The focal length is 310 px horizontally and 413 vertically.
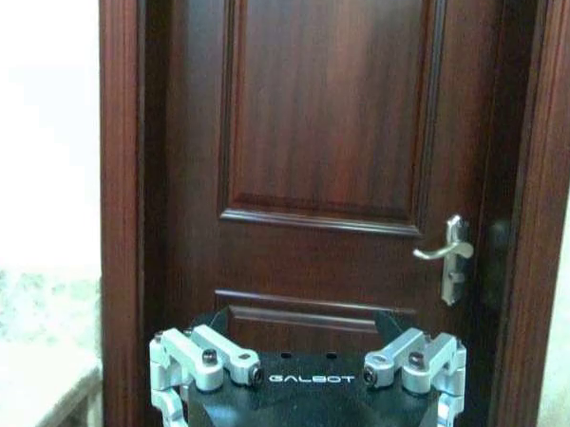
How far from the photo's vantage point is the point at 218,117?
0.64 m

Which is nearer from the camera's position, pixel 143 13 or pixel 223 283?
pixel 143 13

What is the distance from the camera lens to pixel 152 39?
573mm

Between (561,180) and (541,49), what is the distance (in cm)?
16.8

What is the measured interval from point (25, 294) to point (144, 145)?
31.6 cm

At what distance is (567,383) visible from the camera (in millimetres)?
556

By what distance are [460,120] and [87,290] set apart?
2.531 ft

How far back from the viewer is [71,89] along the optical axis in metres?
0.56

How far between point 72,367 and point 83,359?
0.077ft

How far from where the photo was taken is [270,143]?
644 millimetres

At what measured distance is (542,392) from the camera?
1.835 ft

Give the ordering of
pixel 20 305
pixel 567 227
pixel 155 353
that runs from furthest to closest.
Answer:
pixel 20 305 → pixel 567 227 → pixel 155 353

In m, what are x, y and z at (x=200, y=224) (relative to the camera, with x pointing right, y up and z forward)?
(-0.182, -0.017, 0.662)

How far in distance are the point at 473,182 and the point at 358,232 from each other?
0.807ft

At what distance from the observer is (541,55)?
50.8 cm

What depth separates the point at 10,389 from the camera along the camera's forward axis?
1.606 feet

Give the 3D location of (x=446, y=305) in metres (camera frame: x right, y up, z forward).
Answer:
(0.343, -0.146, 0.648)

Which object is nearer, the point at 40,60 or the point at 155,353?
the point at 155,353

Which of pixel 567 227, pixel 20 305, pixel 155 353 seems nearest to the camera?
pixel 155 353

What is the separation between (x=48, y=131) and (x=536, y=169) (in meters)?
0.87

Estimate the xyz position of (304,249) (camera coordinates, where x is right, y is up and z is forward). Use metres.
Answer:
(0.041, -0.057, 0.655)

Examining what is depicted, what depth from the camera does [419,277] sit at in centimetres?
64.6
